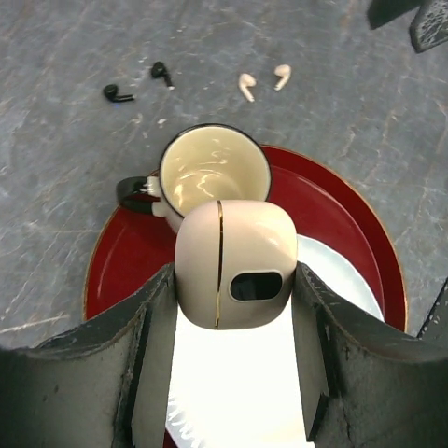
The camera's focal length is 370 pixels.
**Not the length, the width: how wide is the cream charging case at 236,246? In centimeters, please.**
Roughly 4.3 cm.

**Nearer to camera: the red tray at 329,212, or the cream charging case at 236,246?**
The cream charging case is nearer.

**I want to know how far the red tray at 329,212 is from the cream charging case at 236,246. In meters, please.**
Close to 0.284 m.

